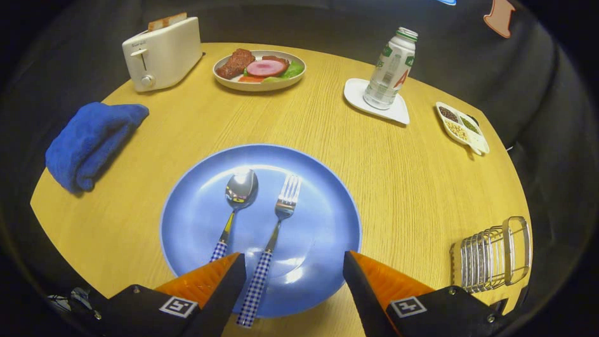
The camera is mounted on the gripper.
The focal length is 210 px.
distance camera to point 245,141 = 29.5 centimetres
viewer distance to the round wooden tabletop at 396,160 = 30.3 centimetres
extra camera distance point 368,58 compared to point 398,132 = 19.4 centimetres
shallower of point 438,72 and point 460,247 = point 460,247
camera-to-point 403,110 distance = 38.4 centimetres
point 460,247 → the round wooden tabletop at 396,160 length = 18.4 centimetres
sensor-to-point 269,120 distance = 33.1 centimetres
